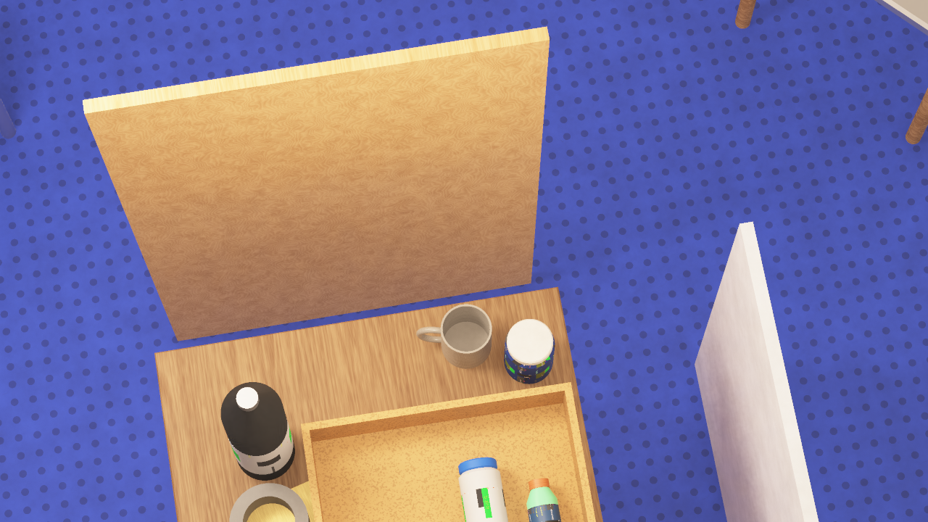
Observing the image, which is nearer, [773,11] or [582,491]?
[582,491]

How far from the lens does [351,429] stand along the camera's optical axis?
11.798ft

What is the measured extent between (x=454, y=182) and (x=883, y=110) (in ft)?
3.425

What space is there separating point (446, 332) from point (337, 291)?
1.924ft

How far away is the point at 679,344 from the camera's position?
4337 millimetres

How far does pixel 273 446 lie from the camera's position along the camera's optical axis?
11.314 ft

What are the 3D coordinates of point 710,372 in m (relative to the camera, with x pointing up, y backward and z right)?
(-0.189, -4.149, 0.418)

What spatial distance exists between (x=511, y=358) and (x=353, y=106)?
0.446 metres

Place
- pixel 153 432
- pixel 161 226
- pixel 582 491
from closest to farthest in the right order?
pixel 582 491
pixel 161 226
pixel 153 432

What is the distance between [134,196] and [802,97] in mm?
1419

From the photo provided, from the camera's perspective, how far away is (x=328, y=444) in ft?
11.900

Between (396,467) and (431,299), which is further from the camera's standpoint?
(431,299)

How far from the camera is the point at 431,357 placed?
12.047 ft

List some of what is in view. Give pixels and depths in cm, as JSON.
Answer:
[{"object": "jar", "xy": [529, 351], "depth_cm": 355.8}, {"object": "mug", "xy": [462, 336], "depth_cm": 367.8}]

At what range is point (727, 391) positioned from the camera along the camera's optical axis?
3.986 meters

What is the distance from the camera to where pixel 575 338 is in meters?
4.341

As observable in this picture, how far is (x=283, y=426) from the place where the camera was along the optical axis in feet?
11.266

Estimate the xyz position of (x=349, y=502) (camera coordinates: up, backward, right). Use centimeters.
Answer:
(-35.7, -360.0, -16.8)
